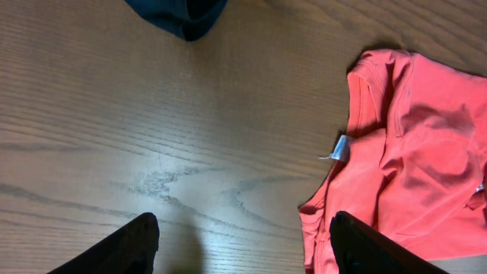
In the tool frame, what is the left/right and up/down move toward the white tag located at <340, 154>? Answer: 11.9 cm to the right, 8.3 cm down.
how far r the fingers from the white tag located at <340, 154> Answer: Around 24.5 cm.
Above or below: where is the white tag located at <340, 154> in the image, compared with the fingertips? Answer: Above.
